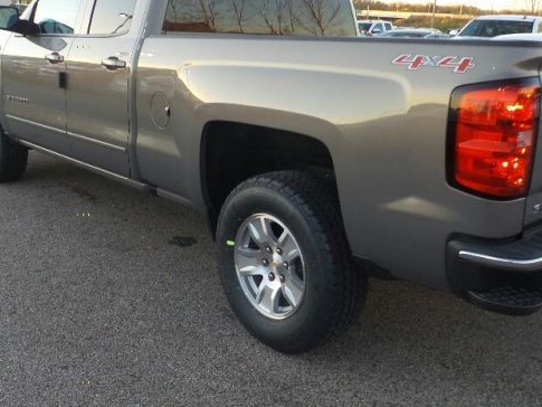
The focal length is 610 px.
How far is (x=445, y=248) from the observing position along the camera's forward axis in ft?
7.60

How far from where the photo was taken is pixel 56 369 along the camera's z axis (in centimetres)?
294

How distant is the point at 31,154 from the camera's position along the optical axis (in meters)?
7.13

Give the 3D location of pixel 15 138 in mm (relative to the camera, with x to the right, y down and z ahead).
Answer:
(-2215, -574, 5403)

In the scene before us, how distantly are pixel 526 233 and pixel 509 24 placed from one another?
11795 mm

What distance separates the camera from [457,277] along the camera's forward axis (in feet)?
7.57

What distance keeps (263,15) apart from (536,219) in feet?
8.01

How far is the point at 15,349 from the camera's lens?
310cm

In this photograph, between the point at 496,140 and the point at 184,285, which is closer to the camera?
the point at 496,140

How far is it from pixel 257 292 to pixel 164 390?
2.23 ft

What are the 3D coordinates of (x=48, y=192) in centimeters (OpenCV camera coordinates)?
(-200, -10, 565)

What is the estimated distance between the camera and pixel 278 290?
311cm

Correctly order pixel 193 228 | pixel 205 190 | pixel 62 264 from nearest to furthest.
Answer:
pixel 205 190, pixel 62 264, pixel 193 228

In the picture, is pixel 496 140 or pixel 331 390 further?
pixel 331 390

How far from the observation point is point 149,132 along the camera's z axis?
12.1ft

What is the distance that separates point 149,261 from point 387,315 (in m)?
1.66

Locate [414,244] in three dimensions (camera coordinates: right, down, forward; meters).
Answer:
(0.57, 0.16, 2.42)

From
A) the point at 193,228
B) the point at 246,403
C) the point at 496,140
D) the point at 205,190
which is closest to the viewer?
the point at 496,140

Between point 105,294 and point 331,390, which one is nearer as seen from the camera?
point 331,390

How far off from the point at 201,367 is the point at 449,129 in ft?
5.33

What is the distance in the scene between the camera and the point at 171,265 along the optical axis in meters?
4.15

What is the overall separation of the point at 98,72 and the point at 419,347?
2598mm

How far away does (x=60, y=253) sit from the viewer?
4296mm
